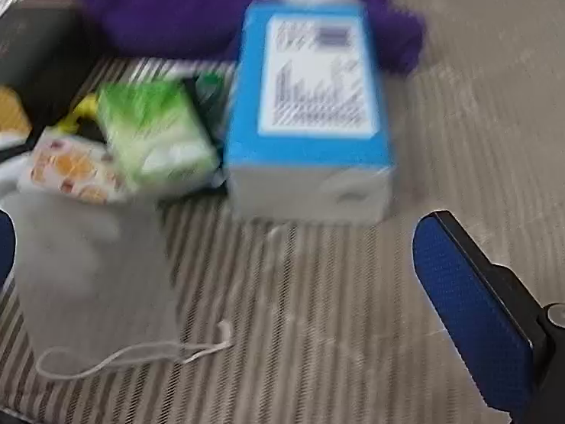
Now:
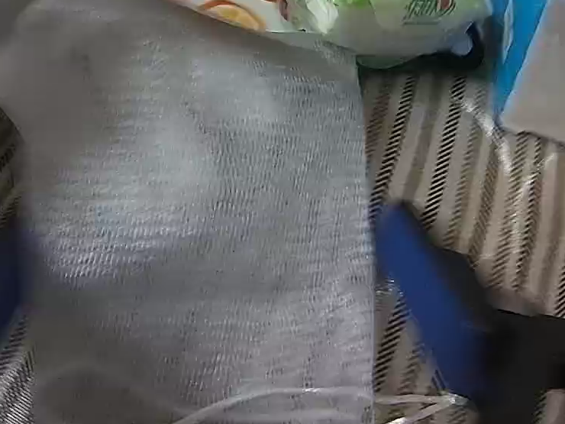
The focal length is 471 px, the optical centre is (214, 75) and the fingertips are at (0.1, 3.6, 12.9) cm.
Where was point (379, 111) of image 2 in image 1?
[175, 223]
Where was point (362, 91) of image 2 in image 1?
[164, 215]
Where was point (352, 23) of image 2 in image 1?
[145, 190]
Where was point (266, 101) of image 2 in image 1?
[114, 229]
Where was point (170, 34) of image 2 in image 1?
[69, 204]
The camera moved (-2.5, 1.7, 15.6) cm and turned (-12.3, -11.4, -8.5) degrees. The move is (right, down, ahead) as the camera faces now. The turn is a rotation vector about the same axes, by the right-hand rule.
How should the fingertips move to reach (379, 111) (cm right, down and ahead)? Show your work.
In image 1: (175, 223)
Lens distortion: too large to triangulate
Depth ≈ 13.9 cm
Right of the camera ≈ 5.1 cm
Down from the camera ≈ 1.1 cm
Offset = (right, down, depth) − fingertips = (5.1, 1.1, 13.9) − (0.1, 3.6, 12.9) = (5.0, -2.5, 1.0) cm
Between the fingers? no
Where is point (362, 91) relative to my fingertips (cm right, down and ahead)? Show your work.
In image 1: (164, 215)
Lens distortion: too large to triangulate
Depth ≈ 14.3 cm
Right of the camera = (x − centre x) × depth ÷ focal length = (362 − 214) × 14.3 ÷ 471 = 4.5 cm
Down from the camera = (y − centre y) × depth ÷ focal length = (91 − 75) × 14.3 ÷ 471 = 0.5 cm
Offset = (right, down, depth) − fingertips = (4.5, 0.5, 14.3) − (0.1, 3.6, 12.9) = (4.4, -3.1, 1.4) cm
Between the fingers? no
